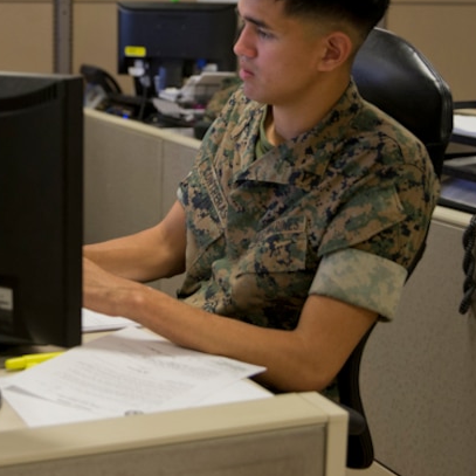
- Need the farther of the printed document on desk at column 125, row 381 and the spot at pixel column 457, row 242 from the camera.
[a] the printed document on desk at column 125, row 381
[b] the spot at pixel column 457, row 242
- b
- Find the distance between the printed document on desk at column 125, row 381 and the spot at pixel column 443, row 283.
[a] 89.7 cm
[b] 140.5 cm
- a
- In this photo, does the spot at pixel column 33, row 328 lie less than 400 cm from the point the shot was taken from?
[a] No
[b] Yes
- b
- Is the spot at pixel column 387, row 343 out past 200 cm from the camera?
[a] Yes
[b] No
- a
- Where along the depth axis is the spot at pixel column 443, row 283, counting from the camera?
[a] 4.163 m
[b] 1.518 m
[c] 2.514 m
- c
